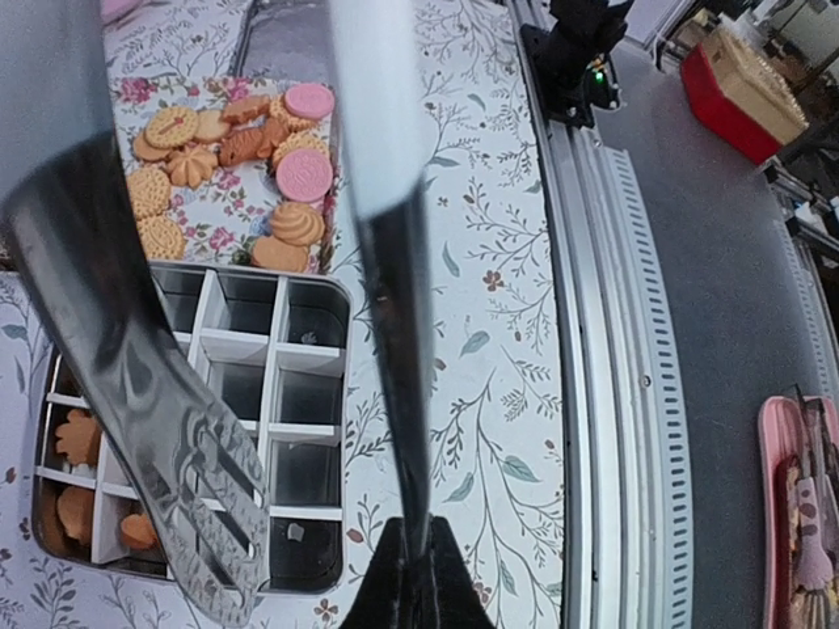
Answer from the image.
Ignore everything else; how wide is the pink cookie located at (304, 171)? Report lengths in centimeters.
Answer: 4.4 cm
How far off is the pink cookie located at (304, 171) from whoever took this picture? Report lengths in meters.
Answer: 0.328 m
